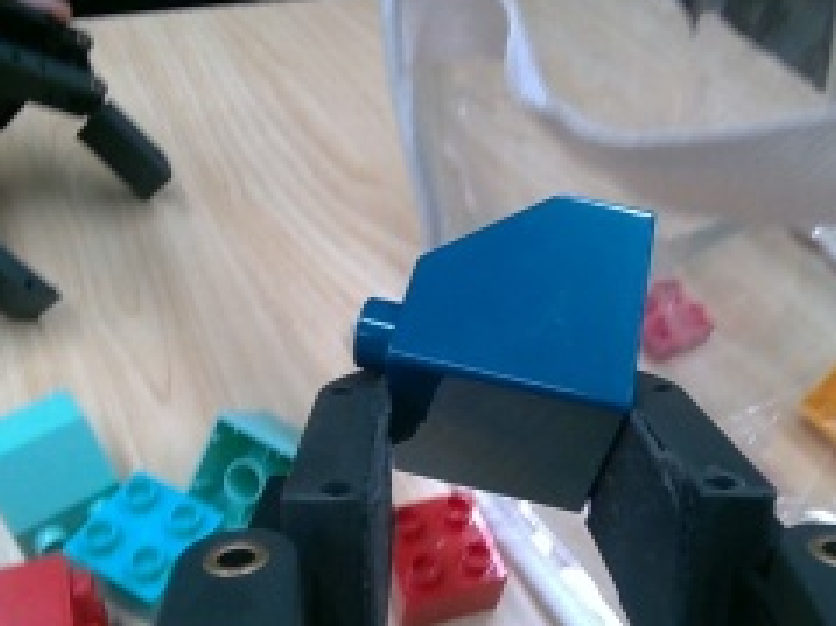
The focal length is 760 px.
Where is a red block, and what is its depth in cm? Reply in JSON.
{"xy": [43, 606], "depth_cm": 18.3}
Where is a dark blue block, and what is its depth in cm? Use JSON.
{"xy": [501, 347], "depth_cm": 10.0}
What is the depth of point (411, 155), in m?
0.221
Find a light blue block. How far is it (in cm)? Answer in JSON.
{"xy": [33, 452], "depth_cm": 21.5}
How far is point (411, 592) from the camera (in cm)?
21.3
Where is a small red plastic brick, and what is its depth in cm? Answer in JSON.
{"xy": [445, 557], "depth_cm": 22.0}
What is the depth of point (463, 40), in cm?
21.8
